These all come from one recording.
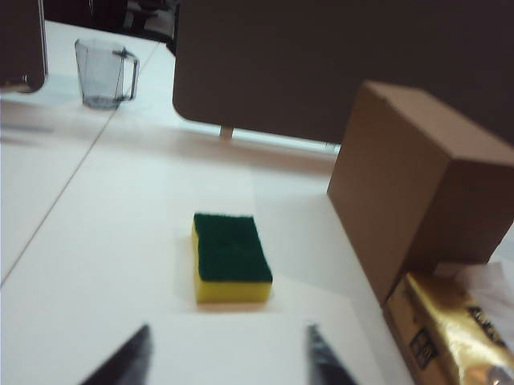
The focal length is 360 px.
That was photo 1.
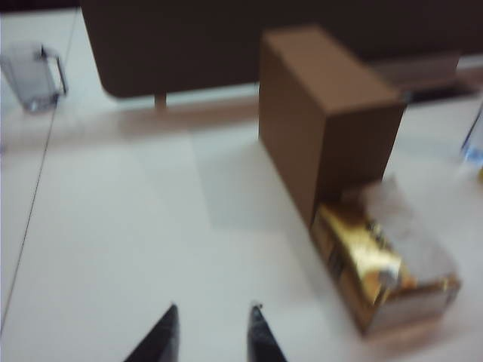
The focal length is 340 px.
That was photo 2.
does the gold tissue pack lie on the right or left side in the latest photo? Right
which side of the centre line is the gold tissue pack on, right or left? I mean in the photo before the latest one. Right
